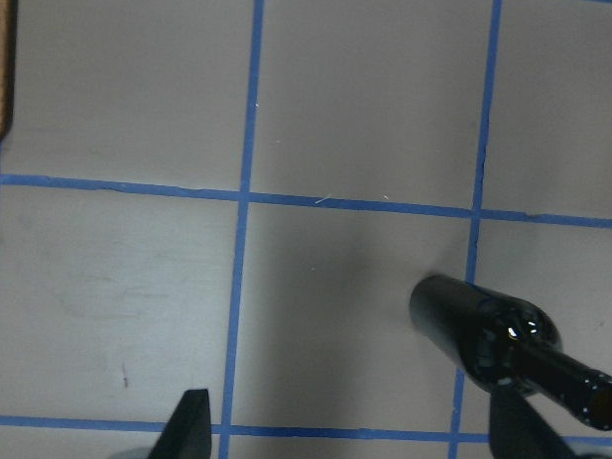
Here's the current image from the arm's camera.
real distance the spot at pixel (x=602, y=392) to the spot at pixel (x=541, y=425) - 15.1 cm
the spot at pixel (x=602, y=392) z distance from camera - 23.3 cm
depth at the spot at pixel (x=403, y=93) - 46.8 cm
